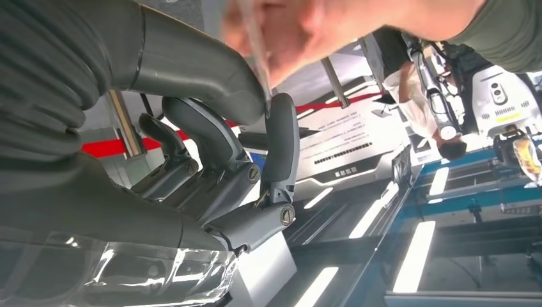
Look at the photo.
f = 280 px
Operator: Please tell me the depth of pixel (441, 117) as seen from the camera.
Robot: 166.1 centimeters
